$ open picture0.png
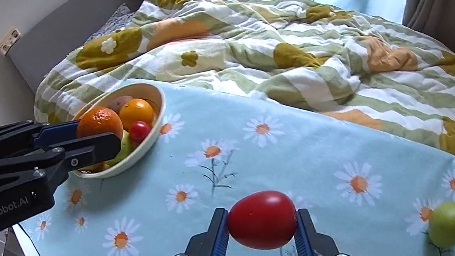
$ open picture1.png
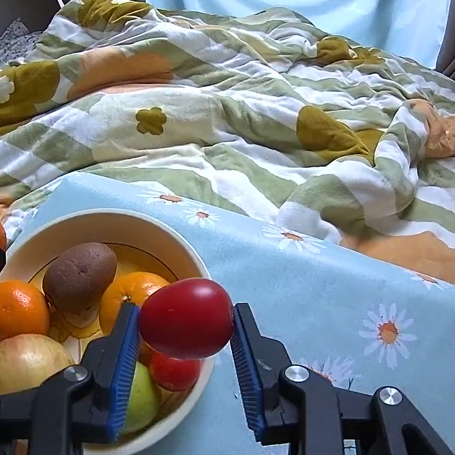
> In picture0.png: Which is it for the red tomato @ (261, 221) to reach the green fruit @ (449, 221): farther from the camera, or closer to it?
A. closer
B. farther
B
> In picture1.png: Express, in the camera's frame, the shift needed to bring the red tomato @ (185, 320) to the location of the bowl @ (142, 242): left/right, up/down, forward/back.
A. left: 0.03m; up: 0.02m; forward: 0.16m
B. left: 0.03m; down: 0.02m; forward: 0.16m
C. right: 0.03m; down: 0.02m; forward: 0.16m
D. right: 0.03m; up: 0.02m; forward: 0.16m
A
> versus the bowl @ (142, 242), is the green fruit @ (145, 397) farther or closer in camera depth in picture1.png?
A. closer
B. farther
A
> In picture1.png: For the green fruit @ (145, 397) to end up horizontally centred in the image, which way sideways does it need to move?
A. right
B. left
A
